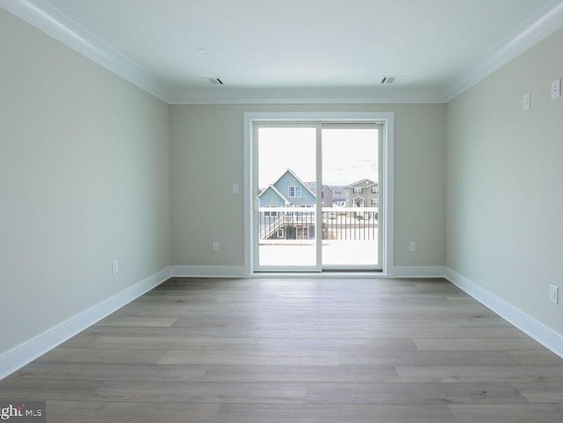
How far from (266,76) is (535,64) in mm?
2507

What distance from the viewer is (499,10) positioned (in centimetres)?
244

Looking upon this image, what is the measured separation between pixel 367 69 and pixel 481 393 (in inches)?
120

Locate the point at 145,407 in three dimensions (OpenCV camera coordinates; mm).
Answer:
(-712, 1032, 1872)

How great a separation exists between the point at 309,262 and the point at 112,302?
246 cm

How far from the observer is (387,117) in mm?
4473

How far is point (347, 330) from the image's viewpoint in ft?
9.38

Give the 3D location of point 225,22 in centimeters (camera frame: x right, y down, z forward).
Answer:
(-43, -143, 267)

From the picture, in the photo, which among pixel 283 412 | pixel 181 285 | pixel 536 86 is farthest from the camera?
pixel 181 285

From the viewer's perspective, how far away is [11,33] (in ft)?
7.44

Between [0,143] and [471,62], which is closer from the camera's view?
[0,143]

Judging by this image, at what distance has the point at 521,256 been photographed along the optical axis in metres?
2.84

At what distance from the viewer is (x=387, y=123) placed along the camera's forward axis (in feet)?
14.8

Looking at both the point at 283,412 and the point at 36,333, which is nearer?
the point at 283,412

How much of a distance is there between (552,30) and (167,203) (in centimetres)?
424

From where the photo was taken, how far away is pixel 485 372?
2.14 meters

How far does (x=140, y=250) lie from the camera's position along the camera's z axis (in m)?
3.95

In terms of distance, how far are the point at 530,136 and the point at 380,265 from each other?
256 centimetres

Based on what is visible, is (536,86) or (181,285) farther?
(181,285)

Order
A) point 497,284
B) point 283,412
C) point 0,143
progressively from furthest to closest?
point 497,284
point 0,143
point 283,412

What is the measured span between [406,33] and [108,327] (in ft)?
11.4

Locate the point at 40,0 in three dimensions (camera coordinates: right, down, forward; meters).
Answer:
(-1.60, -1.40, 2.39)

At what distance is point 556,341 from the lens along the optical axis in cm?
240
